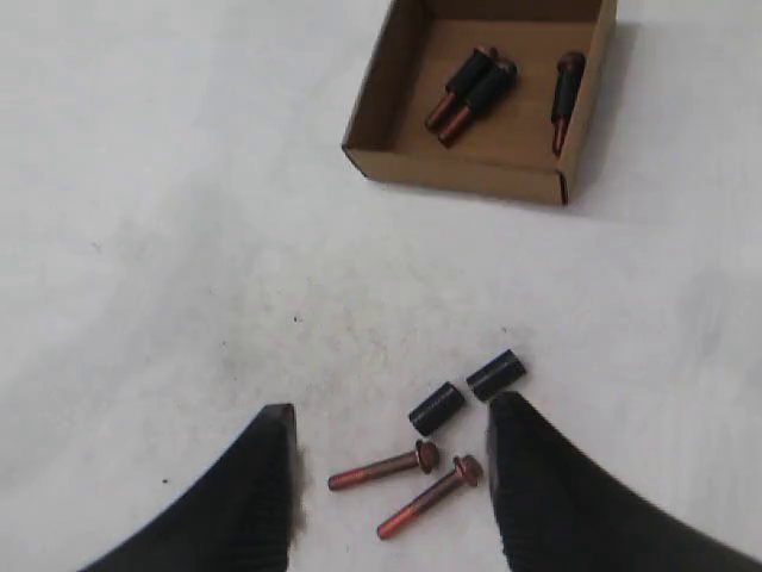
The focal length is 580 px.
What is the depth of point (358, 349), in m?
0.39
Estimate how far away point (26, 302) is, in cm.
49.2
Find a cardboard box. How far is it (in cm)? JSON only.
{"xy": [532, 30], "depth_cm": 42.3}
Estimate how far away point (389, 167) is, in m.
0.40
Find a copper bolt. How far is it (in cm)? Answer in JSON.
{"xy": [467, 471], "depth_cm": 33.7}
